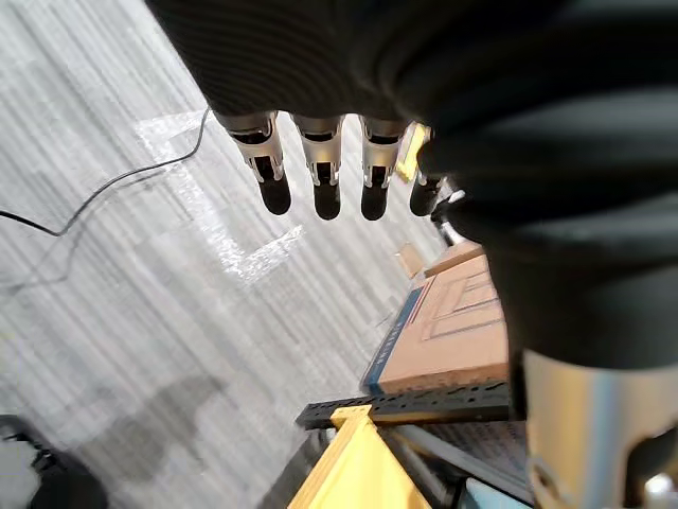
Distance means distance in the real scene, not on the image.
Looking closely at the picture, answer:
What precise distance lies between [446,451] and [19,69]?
908 millimetres

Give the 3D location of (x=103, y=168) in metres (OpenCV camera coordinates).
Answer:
(-0.437, -0.170, 0.568)

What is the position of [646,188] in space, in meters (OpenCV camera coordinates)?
(0.041, -0.010, 0.044)

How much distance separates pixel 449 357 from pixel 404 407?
201 millimetres

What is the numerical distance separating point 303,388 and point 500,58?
68.8cm

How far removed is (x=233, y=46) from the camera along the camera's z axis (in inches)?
2.53

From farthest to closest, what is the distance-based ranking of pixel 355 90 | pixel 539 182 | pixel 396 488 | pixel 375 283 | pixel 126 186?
pixel 375 283, pixel 126 186, pixel 396 488, pixel 355 90, pixel 539 182

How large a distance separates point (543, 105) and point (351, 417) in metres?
0.54

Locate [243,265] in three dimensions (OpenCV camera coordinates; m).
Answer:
(-0.225, 0.004, 0.680)

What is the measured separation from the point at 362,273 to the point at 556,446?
2.735ft

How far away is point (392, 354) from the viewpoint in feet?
2.54

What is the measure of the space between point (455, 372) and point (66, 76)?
884 mm

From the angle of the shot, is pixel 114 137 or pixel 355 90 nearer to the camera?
pixel 355 90

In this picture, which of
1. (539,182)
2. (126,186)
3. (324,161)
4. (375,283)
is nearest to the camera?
(539,182)

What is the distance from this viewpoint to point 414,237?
1130 millimetres

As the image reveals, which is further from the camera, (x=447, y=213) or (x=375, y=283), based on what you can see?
(x=375, y=283)

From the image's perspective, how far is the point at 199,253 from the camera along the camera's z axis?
62.6 centimetres

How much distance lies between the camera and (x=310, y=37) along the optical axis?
61 mm

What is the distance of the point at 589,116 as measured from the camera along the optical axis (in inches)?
1.66

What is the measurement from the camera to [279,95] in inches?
3.04

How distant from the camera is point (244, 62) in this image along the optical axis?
0.223 ft

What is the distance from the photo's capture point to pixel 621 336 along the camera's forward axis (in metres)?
0.05

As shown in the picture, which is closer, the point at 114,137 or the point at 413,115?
the point at 413,115
